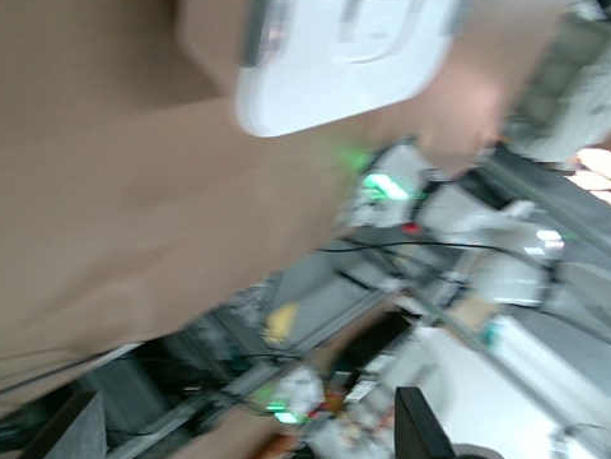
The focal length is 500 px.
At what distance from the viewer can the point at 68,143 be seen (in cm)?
51.4

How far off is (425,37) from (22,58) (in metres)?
0.44

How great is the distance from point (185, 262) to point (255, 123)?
0.42 meters

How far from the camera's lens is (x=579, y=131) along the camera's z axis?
196.5 centimetres

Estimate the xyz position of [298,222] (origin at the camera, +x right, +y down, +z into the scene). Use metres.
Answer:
(-0.015, -0.015, 1.024)

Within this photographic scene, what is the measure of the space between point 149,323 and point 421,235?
60.0 centimetres

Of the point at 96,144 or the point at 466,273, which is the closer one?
the point at 96,144

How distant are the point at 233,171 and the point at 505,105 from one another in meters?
1.13

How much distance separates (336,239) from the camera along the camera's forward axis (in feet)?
4.06

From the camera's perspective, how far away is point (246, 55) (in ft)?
1.35

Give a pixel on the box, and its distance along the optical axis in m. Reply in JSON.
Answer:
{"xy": [368, 3], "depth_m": 0.473}

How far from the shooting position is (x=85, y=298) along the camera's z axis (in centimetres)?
69.2

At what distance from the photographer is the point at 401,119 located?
1076mm

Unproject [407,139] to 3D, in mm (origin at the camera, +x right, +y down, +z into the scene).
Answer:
(240, -212, 1164)

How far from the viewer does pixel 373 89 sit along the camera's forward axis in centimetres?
57.8

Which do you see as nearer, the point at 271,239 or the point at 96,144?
the point at 96,144

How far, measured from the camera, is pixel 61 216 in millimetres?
569
